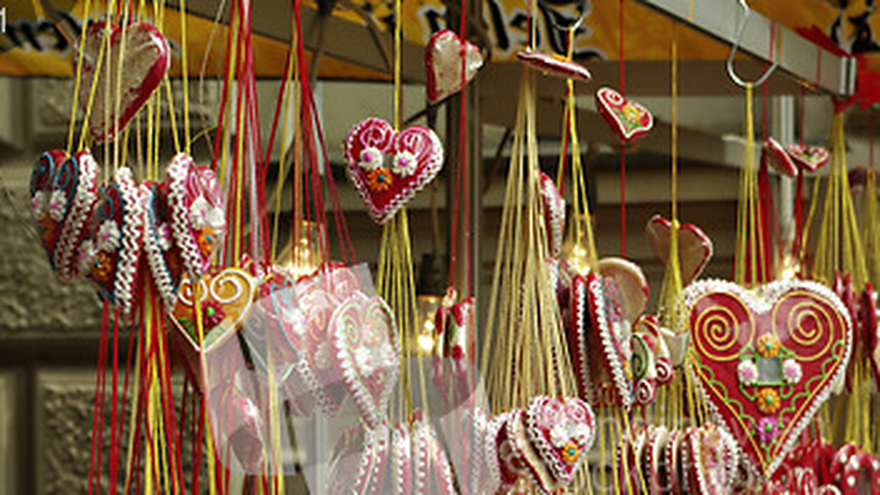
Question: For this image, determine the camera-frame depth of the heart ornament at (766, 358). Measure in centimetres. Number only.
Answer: 252.2

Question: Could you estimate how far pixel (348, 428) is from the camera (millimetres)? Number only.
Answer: 2020

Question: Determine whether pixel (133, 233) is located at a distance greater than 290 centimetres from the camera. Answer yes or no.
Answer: No.

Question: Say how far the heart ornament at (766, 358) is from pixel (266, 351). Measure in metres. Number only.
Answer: 0.760

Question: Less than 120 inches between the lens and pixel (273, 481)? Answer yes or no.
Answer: Yes.

